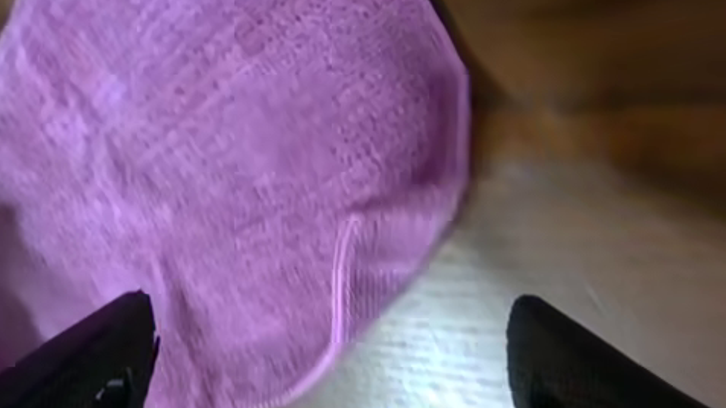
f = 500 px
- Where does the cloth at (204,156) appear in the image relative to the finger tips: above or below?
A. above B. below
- A
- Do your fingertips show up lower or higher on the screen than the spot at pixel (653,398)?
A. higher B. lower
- A
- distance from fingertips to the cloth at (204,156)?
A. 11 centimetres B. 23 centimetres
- A
